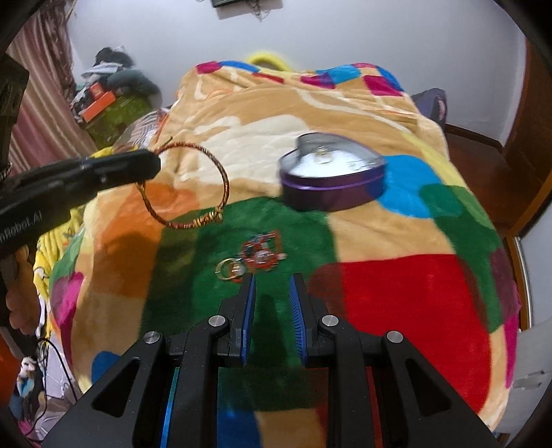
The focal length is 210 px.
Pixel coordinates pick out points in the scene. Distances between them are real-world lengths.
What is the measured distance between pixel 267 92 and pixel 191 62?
4.489ft

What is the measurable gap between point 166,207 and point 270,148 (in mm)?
150

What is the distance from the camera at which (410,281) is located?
121mm

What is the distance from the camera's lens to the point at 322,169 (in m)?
0.200

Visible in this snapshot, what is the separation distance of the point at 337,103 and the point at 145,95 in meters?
1.800

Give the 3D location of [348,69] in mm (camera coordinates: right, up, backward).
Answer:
(263, 525, -525)

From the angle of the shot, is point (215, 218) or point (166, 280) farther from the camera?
point (215, 218)

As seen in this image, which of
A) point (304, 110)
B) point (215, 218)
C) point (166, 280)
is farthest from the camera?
point (304, 110)

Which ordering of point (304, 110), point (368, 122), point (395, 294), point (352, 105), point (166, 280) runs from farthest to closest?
point (352, 105) → point (304, 110) → point (368, 122) → point (166, 280) → point (395, 294)

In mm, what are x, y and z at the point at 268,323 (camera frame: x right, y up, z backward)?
(0, -62, -130)

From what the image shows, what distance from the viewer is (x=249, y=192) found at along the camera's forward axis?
8.29 inches

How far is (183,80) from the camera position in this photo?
0.602m

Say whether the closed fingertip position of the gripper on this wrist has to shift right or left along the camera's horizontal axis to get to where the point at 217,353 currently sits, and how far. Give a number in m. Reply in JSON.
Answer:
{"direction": "left", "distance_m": 0.020}

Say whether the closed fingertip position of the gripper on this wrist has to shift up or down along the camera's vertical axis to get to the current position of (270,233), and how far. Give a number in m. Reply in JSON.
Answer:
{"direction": "up", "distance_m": 0.032}

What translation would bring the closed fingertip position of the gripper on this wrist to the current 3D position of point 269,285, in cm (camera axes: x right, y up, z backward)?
(-0.1, -0.4, -1.8)

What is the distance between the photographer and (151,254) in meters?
0.166

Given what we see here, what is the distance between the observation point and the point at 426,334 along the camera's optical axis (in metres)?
0.098

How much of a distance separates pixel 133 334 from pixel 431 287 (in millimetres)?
220

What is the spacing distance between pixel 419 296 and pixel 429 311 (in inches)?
0.56

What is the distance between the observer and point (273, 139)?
27.5 centimetres

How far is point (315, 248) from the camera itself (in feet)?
0.522

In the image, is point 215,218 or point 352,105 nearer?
point 215,218

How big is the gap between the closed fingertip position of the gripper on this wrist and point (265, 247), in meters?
0.044

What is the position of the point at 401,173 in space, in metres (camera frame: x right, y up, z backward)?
(0.145, 0.059, -0.196)

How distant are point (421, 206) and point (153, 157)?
8.79 inches

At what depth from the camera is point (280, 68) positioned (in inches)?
42.83

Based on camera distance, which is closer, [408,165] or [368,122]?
[408,165]
